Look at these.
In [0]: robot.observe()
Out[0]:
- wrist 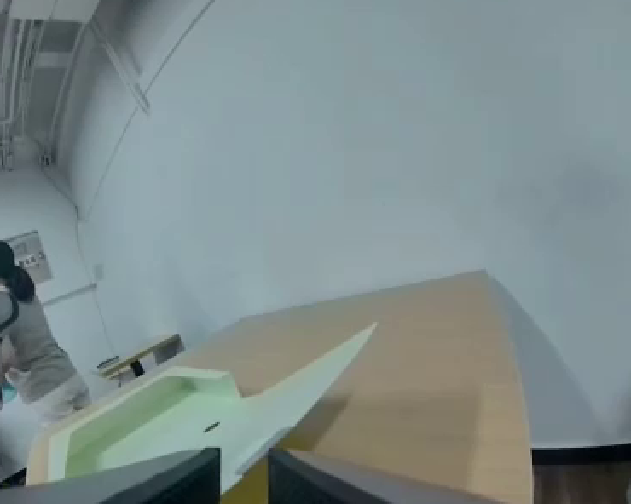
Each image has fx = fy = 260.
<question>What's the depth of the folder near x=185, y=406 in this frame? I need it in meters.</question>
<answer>approximately 0.40 m</answer>
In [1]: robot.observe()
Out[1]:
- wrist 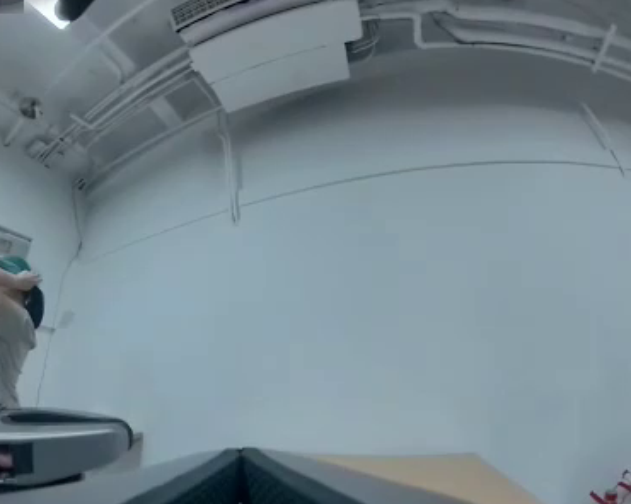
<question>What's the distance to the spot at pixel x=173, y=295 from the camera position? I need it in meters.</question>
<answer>approximately 1.46 m</answer>
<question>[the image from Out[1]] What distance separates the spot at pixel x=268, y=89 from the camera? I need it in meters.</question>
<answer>approximately 1.71 m</answer>
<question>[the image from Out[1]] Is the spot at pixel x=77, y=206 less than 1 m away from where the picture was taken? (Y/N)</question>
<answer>N</answer>
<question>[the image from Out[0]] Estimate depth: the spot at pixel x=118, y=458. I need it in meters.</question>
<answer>approximately 0.24 m</answer>
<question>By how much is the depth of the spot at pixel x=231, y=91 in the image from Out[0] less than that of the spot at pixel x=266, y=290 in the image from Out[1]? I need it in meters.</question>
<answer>0.35 m</answer>
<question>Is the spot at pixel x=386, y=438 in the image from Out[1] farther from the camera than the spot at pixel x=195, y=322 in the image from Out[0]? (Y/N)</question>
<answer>N</answer>
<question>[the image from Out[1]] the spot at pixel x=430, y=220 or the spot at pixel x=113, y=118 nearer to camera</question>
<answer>the spot at pixel x=430, y=220</answer>
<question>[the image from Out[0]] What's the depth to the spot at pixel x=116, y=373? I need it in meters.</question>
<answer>approximately 1.92 m</answer>
